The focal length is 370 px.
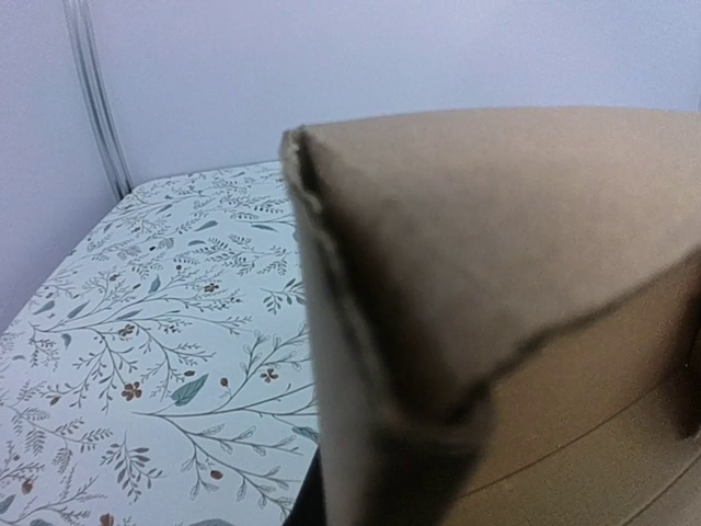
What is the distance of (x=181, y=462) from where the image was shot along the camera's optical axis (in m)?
0.191

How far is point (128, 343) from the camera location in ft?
0.919

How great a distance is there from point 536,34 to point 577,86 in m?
0.121

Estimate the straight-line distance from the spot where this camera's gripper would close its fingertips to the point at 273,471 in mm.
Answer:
125

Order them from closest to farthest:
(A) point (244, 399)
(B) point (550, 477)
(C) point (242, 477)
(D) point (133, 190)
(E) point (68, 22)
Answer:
1. (B) point (550, 477)
2. (C) point (242, 477)
3. (A) point (244, 399)
4. (E) point (68, 22)
5. (D) point (133, 190)

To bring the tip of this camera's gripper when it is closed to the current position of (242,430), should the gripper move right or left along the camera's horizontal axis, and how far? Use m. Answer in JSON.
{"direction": "left", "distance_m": 0.066}

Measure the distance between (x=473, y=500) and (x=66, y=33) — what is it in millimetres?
789

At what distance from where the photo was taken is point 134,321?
30.4cm

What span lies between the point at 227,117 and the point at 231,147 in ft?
0.174

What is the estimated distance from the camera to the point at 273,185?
0.525 meters

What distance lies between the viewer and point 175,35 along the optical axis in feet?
1.604

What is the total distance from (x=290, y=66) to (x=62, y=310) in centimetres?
46.7

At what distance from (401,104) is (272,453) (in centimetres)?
52.8

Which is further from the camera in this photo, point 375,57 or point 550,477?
point 375,57

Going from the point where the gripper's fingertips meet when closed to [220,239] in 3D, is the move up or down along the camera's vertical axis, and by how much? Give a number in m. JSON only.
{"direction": "up", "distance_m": 0.073}

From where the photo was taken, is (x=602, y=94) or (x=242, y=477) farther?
(x=602, y=94)

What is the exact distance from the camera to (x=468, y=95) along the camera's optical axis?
54.8cm

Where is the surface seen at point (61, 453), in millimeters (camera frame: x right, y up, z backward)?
(-204, -140, -188)

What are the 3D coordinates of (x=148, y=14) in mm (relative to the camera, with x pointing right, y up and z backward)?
(-326, 398, -464)

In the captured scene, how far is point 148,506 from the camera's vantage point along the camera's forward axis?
164 millimetres

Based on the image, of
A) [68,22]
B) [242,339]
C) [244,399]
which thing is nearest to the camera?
[244,399]

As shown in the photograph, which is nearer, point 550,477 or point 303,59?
point 550,477

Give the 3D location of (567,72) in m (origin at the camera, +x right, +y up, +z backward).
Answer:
(0.376, 0.315, -0.509)

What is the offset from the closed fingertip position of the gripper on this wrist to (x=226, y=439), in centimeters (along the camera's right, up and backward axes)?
(-7.6, -6.1, -11.3)

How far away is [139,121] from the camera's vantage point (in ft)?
1.864

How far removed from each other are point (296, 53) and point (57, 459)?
58.1cm

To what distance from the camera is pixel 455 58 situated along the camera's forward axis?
1.688ft
